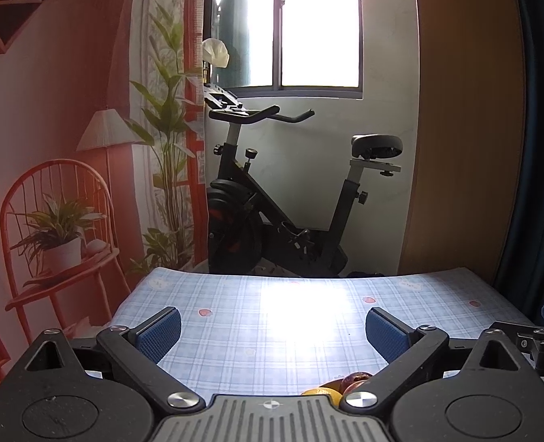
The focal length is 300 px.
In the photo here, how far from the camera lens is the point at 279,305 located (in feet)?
2.049

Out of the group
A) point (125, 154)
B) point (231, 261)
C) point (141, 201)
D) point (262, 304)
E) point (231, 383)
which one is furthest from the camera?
point (231, 261)

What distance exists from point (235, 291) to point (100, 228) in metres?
0.554

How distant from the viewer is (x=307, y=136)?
1498 mm

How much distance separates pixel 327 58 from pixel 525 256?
4.572 ft

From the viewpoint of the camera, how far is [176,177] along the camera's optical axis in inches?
46.81

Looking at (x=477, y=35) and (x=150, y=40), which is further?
(x=150, y=40)

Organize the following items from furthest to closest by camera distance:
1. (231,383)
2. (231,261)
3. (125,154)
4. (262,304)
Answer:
(231,261) > (125,154) > (262,304) > (231,383)

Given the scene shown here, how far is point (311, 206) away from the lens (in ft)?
5.281

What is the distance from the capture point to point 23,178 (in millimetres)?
611

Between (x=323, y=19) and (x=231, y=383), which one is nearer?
(x=231, y=383)

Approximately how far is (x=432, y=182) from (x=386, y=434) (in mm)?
832

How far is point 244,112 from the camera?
1186mm

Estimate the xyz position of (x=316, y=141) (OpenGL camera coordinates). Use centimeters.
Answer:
(22.6, 40.3, -148.5)

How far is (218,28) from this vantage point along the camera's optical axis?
5.474ft

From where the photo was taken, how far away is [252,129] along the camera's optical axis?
63.18 inches

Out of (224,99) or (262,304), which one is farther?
(224,99)

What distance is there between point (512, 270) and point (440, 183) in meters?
0.344

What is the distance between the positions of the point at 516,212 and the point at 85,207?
1281mm

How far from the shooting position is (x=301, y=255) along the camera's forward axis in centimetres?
132.6

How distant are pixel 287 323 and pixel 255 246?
0.893 metres

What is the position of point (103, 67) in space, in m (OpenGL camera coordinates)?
(-0.537, 0.500, -0.771)

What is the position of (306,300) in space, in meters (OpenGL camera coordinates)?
(0.075, -0.172, -0.643)
